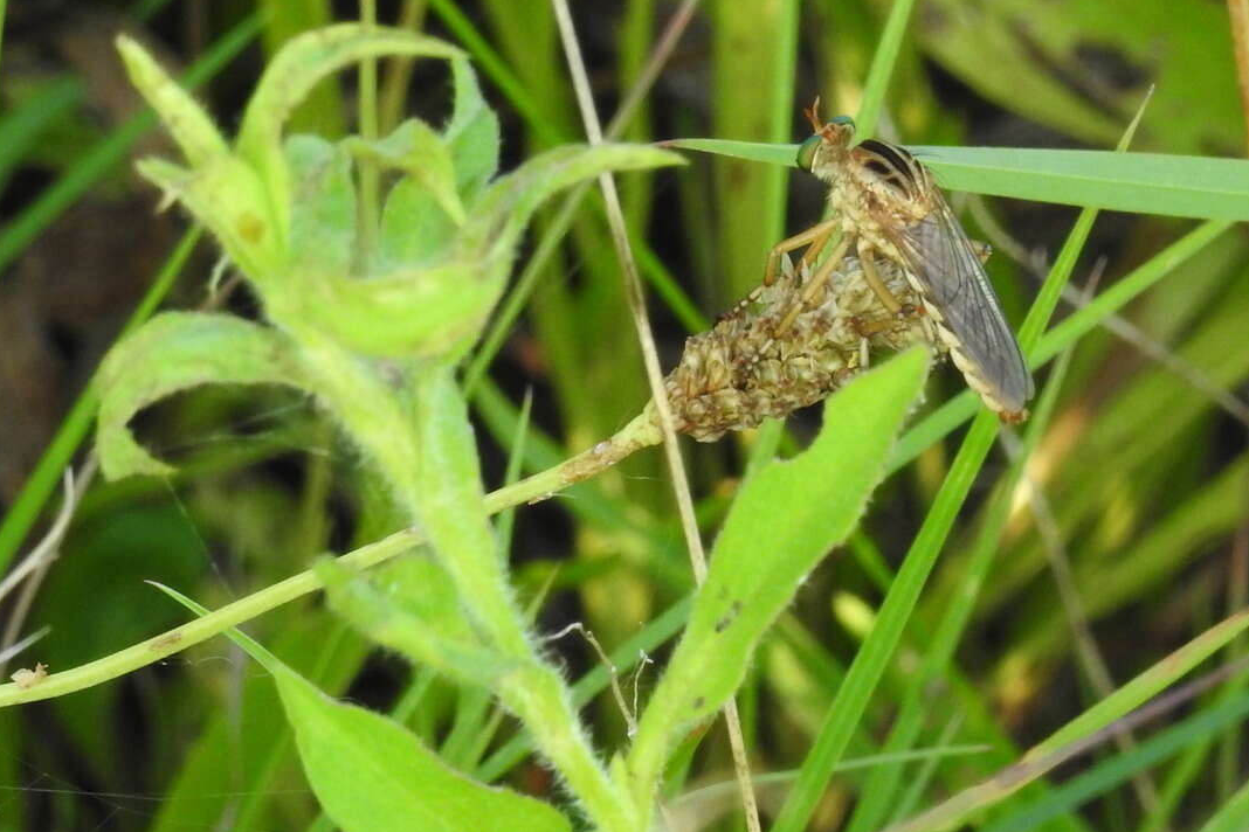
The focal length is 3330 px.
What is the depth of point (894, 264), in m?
0.139
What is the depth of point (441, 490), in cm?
11.0
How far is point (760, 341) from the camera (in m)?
0.138
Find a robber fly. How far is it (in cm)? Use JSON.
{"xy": [911, 254], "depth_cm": 13.9}
